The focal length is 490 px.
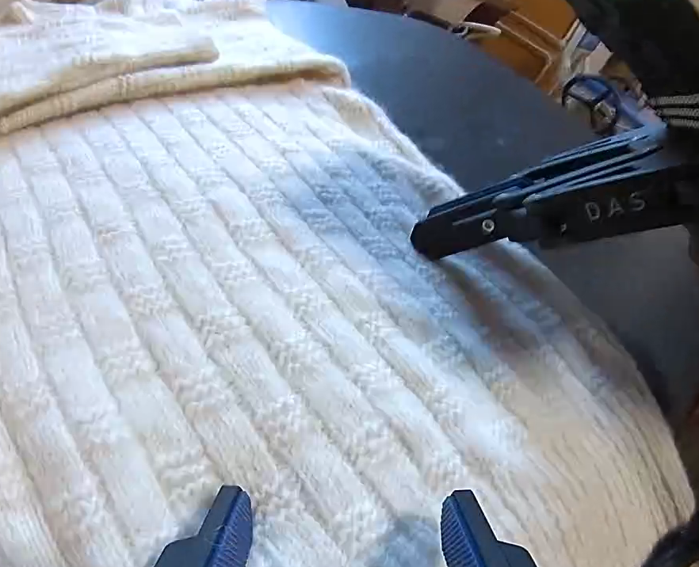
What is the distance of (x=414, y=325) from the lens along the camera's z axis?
17.9 cm

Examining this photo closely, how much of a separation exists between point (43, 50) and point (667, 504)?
396 millimetres

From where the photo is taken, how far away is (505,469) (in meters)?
0.147

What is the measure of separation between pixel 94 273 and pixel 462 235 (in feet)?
0.470

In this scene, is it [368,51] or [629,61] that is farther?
[368,51]

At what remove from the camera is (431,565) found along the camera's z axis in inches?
4.57

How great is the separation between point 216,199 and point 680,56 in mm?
181

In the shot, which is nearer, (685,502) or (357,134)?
(685,502)

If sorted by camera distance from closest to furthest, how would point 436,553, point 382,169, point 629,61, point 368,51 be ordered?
point 436,553 < point 629,61 < point 382,169 < point 368,51

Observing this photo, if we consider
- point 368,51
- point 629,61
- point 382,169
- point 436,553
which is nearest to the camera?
point 436,553

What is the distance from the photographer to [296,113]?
0.268m

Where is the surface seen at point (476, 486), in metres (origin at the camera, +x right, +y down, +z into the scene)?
(0.041, 0.063, 0.139)

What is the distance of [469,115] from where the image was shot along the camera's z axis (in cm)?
38.9

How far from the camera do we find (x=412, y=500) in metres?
0.129

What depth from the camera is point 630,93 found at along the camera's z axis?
1.581 meters

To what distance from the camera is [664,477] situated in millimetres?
170

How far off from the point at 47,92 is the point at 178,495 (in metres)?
0.212

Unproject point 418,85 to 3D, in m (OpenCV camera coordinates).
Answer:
(0.060, -0.178, 0.403)

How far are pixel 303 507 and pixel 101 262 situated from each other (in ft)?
0.348

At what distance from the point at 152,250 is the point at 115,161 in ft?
0.200

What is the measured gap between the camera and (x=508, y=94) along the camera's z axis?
0.491 meters

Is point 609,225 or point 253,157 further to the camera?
point 253,157

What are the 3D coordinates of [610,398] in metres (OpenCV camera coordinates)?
(0.116, 0.046, 0.188)
